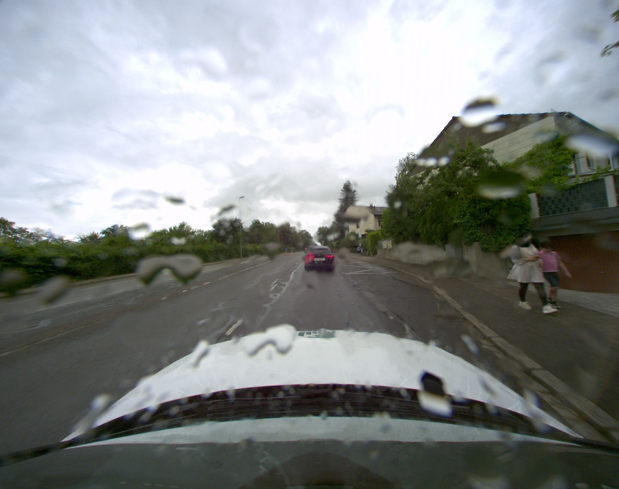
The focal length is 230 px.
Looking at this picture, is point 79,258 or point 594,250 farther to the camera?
point 79,258

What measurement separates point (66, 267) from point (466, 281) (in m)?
22.0

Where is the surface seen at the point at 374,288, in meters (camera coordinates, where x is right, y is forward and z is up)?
(1.98, 7.62, -1.48)

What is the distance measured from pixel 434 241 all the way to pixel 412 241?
303 cm

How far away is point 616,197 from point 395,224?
1113 cm

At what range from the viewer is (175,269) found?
22.3m

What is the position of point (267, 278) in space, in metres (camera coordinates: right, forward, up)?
(-2.21, 10.93, -1.65)

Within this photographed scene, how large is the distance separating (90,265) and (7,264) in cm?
461

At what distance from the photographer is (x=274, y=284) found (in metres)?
9.20

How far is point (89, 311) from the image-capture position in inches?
238

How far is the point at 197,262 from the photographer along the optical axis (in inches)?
1135

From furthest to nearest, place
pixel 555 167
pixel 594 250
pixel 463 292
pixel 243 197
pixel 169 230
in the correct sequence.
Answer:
1. pixel 243 197
2. pixel 169 230
3. pixel 555 167
4. pixel 594 250
5. pixel 463 292

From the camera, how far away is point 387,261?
1708 cm

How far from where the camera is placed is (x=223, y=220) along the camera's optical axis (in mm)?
37131

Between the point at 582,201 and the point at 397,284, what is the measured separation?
7541 mm

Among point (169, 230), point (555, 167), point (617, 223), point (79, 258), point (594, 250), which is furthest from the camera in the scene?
point (169, 230)

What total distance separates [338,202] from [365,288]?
5866 centimetres

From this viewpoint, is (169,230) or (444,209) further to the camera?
(169,230)

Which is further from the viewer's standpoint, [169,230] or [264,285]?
[169,230]

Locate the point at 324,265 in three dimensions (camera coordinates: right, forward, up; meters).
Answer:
(0.58, 13.20, -1.25)

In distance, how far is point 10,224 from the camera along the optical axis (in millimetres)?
50288

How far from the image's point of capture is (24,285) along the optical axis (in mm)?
12987

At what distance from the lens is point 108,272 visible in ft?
59.3
